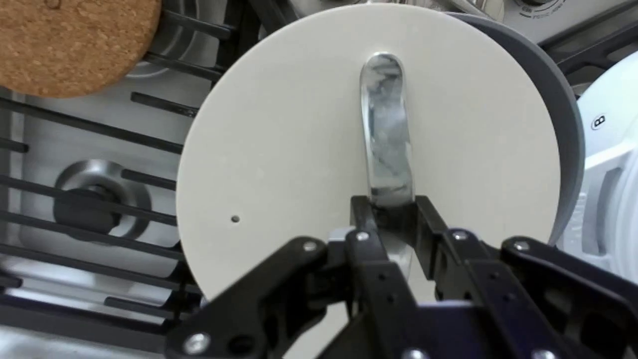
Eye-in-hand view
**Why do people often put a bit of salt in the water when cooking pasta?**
To season the pasta

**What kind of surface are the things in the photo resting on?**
A gas stovetop with metal grates

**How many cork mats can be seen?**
There is one cork mat in view.

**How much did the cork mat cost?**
The photo can't show that.

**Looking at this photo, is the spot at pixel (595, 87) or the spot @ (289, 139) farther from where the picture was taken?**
the spot at pixel (595, 87)

